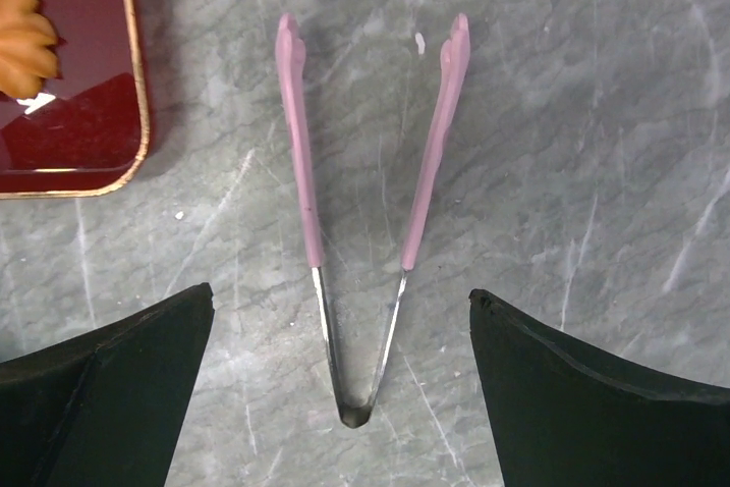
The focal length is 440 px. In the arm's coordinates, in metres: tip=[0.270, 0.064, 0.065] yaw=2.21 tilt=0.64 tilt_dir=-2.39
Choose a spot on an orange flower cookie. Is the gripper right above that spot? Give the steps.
Orange flower cookie: at (5, 35)
Where the gripper would land: (353, 254)
Offset right in the picture: about -0.137 m
Offset up in the picture: about 0.094 m
Picture right, in the arm's axes = (cos(yaw), sin(yaw)) = (cos(2.21), sin(2.21)) = (-0.597, 0.803)
Picture up, in the arm's axes = (-sin(yaw), cos(yaw)) = (-0.803, -0.597)
Move = offset right * picture right + offset up * picture up = -0.137 * (-0.597, 0.803) + 0.094 * (-0.803, -0.597) = (0.006, -0.166) m
New position = tip + move = (0.270, 0.064) + (0.006, -0.166) = (0.276, -0.102) m
Length of the move = sqrt(0.006^2 + (-0.166)^2) = 0.166 m
Lined up (within 0.02 m)? 0.166 >= 0.02, so no
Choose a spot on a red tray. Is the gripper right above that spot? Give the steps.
Red tray: at (65, 150)
Where the gripper would land: (353, 254)
Offset right in the picture: about -0.129 m
Offset up in the picture: about 0.048 m
Picture right, in the arm's axes = (cos(yaw), sin(yaw)) = (cos(2.21), sin(2.21)) = (-0.597, 0.803)
Picture up, in the arm's axes = (-sin(yaw), cos(yaw)) = (-0.803, -0.597)
Move = offset right * picture right + offset up * picture up = -0.129 * (-0.597, 0.803) + 0.048 * (-0.803, -0.597) = (0.038, -0.132) m
New position = tip + move = (0.270, 0.064) + (0.038, -0.132) = (0.308, -0.068) m
Length of the move = sqrt(0.038^2 + (-0.132)^2) = 0.137 m
Lined up (within 0.02 m)? 0.137 >= 0.02, so no
